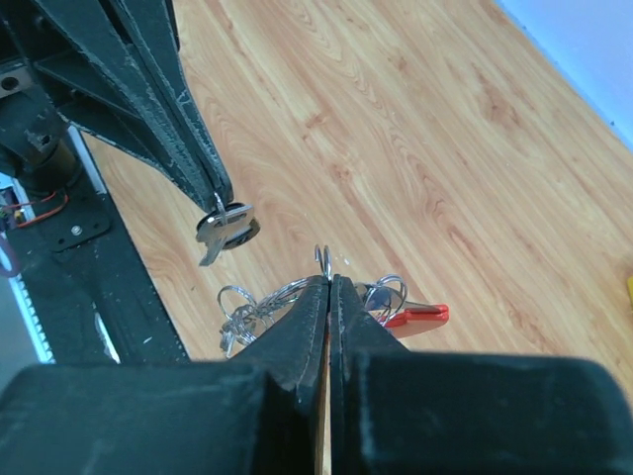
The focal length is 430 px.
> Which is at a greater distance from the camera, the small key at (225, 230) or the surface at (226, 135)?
surface at (226, 135)
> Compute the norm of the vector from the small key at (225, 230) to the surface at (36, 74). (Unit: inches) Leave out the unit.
3.4
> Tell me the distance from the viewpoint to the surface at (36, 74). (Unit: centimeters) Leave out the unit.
15.5
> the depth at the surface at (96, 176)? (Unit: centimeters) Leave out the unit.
53.1
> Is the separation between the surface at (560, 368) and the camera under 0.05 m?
Yes.
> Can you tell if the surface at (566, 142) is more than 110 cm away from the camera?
No.
